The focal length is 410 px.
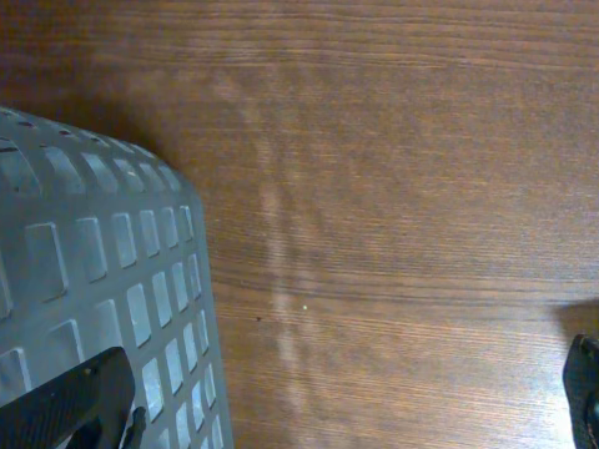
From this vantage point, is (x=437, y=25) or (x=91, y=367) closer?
(x=91, y=367)

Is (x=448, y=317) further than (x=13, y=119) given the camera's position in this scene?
Yes

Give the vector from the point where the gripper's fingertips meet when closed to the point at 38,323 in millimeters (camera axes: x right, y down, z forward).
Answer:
(-92, -2, 42)

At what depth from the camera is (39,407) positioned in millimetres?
72

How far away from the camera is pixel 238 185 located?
30.5 centimetres

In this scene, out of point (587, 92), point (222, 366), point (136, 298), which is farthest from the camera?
point (222, 366)

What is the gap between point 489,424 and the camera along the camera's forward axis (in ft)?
0.928

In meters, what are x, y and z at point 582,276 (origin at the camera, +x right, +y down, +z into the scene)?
(0.192, 0.035, 0.256)

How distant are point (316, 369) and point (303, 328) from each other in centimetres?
3.4

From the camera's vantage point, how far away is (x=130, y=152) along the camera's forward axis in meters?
0.232

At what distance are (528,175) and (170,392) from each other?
0.254 metres

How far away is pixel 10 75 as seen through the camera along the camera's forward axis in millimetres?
336

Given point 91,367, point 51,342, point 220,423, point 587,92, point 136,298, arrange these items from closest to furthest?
point 91,367 → point 51,342 → point 136,298 → point 587,92 → point 220,423

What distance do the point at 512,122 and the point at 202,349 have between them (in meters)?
0.254

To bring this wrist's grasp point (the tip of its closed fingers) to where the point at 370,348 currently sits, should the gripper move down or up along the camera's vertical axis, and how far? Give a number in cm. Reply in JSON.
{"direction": "down", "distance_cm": 5.8}

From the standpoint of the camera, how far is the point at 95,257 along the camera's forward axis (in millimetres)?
171

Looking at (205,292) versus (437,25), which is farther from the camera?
(205,292)

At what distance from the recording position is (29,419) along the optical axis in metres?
0.070

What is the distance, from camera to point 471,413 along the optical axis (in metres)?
0.285

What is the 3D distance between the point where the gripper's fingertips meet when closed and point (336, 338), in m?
0.215

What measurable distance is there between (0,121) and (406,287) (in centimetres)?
23.9

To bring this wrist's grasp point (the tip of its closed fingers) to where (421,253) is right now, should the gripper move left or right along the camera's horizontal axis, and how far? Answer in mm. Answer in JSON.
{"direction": "right", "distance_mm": 78}

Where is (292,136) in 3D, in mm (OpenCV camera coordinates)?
(-4, -63, 291)

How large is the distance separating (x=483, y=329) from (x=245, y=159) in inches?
8.31

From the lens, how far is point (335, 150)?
28.5 centimetres

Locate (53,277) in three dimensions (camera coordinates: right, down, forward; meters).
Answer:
(-0.084, 0.018, 0.146)

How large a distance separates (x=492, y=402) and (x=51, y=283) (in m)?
0.283
